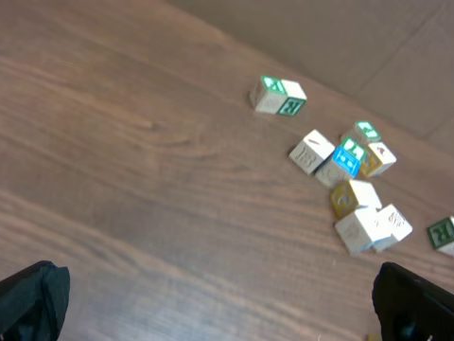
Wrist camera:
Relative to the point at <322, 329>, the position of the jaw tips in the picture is higher.
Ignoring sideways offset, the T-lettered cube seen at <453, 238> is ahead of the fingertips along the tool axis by 7 inches.
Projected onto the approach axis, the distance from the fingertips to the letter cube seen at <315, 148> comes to 9 inches.
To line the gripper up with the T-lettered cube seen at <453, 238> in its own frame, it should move 10 inches to the right and 5 inches down.
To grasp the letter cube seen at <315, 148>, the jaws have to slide right.
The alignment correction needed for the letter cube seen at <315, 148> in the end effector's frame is 4 inches to the right and 2 inches down.
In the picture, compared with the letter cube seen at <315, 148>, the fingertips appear lower.
